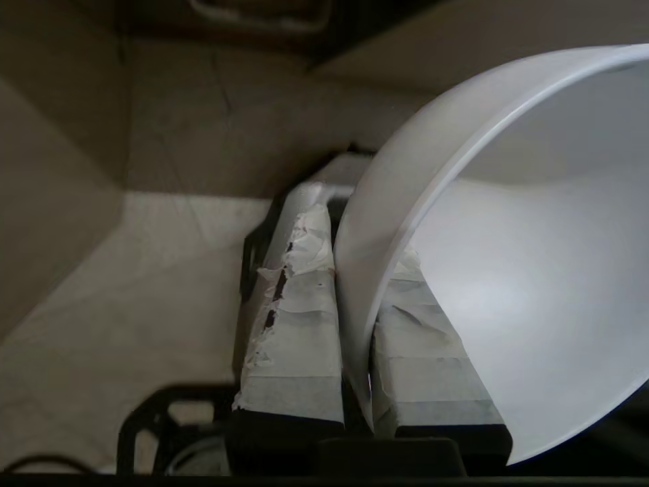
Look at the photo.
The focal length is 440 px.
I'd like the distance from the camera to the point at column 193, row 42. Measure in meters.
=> 0.97 meters
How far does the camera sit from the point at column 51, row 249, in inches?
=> 25 inches
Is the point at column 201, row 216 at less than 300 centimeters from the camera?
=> yes
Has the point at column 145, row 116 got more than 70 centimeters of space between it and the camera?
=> yes
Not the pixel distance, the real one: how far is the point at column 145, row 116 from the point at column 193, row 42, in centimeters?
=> 23 centimeters
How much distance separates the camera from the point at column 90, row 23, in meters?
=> 0.70 meters
